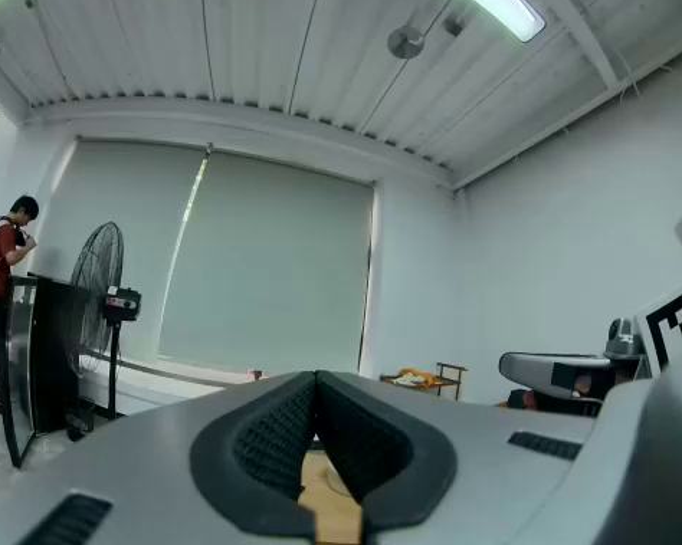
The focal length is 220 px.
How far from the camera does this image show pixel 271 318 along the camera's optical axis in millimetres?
1999

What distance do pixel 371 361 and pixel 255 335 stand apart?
1.169 meters

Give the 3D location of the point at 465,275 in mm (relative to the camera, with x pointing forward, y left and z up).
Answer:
(2639, -1596, -43)

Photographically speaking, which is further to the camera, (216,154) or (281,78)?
(216,154)

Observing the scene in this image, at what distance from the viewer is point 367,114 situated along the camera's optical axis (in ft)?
6.598

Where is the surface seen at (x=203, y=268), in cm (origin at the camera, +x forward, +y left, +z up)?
(182.7, 130.1, 3.5)

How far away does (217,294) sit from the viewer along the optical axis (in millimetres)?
1849

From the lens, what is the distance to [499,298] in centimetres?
219.6

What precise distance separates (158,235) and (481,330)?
3637mm

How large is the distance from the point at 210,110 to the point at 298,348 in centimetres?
267.1

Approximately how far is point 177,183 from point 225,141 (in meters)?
0.686

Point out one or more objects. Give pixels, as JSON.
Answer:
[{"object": "table", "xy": [328, 496]}]

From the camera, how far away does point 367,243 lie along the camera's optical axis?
2.492 m

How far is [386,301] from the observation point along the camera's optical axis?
7.312 feet

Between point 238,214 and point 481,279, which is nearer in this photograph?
point 238,214

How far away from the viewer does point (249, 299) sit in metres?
1.949

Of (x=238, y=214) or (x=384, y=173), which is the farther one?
(x=384, y=173)

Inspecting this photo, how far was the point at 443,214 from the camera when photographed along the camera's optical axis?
274.0 centimetres
